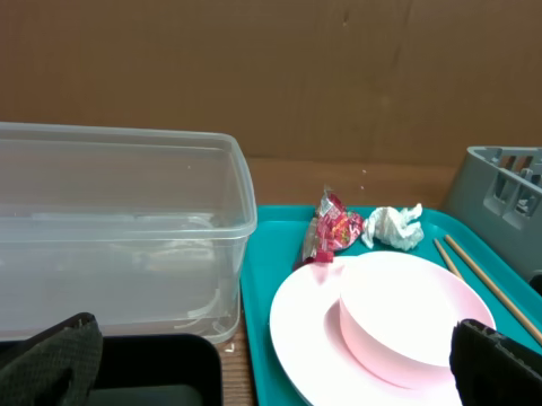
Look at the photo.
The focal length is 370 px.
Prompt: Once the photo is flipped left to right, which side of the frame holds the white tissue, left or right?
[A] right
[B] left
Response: B

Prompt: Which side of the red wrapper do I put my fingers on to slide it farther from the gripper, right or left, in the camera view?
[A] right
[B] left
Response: B

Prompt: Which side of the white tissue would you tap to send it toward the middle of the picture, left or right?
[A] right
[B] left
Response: A

